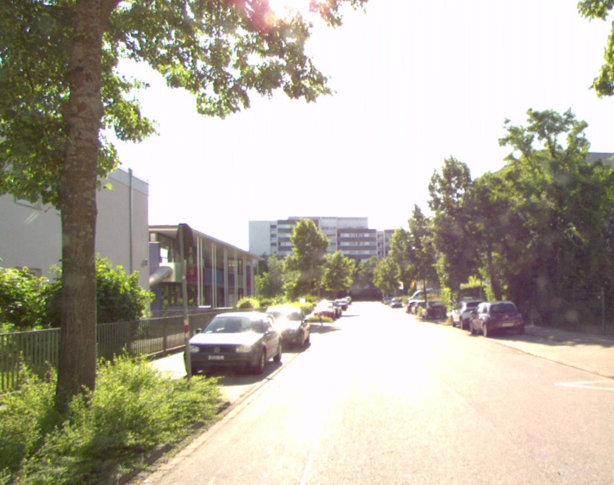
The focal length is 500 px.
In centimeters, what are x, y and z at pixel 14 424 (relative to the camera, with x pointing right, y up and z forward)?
(-293, -198, 631)

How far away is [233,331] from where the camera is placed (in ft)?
49.6

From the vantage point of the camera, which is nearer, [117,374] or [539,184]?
[117,374]

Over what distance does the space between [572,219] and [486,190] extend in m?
5.32

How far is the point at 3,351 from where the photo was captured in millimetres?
12189

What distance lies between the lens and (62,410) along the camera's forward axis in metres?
6.02

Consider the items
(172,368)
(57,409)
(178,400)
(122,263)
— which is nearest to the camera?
(57,409)

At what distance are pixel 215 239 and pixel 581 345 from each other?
3439cm

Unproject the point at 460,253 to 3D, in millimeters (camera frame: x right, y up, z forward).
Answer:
(9644, -570, 29614)

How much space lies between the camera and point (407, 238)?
4326 centimetres

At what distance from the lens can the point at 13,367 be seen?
12.1 metres

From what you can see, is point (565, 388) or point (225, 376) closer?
point (565, 388)

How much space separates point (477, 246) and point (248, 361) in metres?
18.6

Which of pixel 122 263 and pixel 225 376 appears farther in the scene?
pixel 122 263

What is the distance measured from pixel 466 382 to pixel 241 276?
49557 mm

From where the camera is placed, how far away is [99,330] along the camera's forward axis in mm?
13577

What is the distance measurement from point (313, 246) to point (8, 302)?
978 inches

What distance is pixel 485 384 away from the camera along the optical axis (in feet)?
30.8

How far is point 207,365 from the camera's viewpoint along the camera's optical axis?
11.9m

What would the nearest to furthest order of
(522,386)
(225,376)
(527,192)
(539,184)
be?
(522,386)
(225,376)
(539,184)
(527,192)

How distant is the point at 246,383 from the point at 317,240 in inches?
1091

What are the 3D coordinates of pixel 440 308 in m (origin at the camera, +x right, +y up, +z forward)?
(10.36, -4.95, 36.66)

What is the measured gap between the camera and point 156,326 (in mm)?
16792
